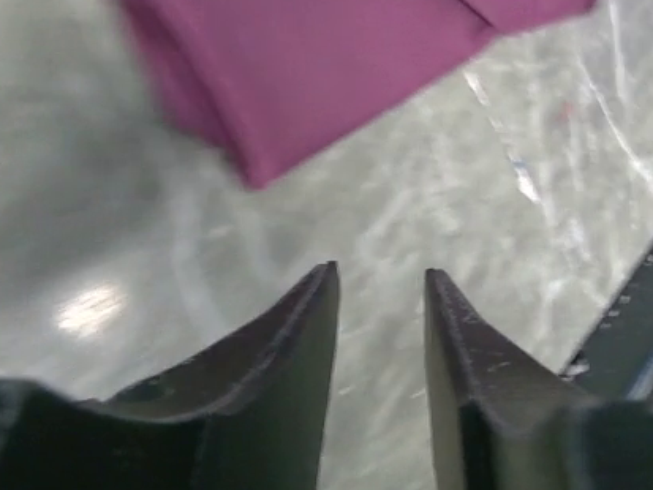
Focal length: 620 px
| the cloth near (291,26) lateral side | Left. |
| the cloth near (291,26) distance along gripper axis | 11 cm. |
